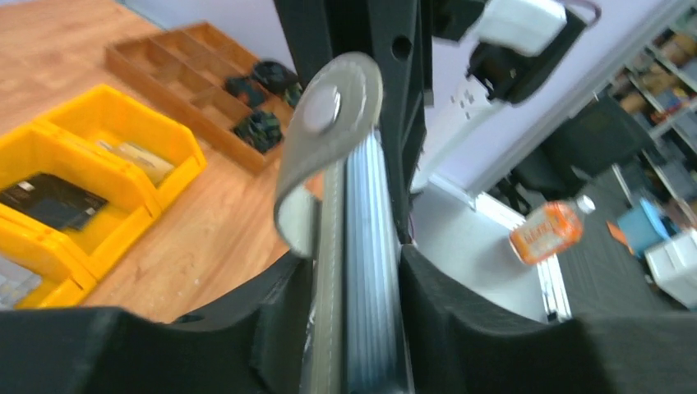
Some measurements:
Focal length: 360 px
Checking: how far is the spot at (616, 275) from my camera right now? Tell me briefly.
In this image, the depth of the spot at (616, 275) is roughly 2888 mm.
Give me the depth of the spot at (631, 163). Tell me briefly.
The distance between the lens and the spot at (631, 163) is 4317 mm.
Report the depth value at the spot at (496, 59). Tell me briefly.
The spot at (496, 59) is at a depth of 463 mm.
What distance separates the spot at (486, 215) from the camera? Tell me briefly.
From the viewpoint of this photo, the spot at (486, 215) is 939 mm away.
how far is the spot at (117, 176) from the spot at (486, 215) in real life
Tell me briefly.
The distance of the spot at (486, 215) from the spot at (117, 176) is about 818 mm.
